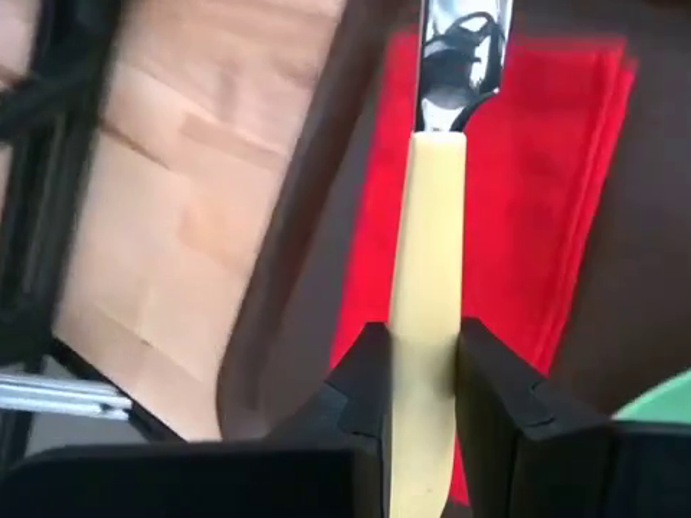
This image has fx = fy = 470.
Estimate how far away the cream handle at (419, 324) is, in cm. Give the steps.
Real size ≈ 1.4 cm
Endpoints: (389, 323), (458, 326)
Size in the image = √((458 − 389)² + (326 − 323)²) = 69 px
Depth = focal length × real size ÷ size in the image = 470 × 1.4 ÷ 69 = 9.5 cm
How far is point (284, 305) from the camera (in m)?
0.30
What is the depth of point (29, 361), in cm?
39.5
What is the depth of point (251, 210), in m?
0.31
